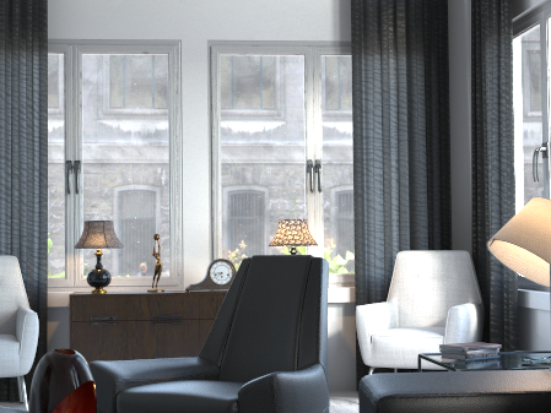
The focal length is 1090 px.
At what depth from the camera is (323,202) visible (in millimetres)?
6514

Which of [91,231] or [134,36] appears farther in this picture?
[134,36]

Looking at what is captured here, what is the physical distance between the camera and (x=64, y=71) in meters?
6.36

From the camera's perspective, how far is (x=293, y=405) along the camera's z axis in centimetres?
351

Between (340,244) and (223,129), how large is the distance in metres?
0.98

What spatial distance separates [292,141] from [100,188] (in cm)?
118

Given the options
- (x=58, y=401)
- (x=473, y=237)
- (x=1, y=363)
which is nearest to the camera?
(x=58, y=401)

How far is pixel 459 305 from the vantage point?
5727 millimetres

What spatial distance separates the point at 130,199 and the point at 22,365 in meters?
1.29

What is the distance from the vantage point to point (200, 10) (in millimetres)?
6458

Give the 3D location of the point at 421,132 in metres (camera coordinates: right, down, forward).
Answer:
(0.86, -0.44, 6.45)

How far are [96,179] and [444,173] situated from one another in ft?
6.76

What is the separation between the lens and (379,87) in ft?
21.2

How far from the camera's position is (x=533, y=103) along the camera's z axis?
5837 millimetres

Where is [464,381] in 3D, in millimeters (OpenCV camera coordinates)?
(593, 551, 3423)

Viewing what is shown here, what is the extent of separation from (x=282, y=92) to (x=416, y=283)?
4.56 feet

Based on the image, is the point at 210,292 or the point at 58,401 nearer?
the point at 58,401

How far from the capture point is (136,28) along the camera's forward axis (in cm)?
641

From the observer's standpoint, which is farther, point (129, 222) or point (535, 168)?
point (129, 222)

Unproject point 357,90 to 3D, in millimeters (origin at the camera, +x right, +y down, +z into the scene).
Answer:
(483, -685, 6394)

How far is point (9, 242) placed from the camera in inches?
242

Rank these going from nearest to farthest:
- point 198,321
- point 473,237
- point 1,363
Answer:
point 1,363, point 198,321, point 473,237

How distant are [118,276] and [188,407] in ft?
9.36
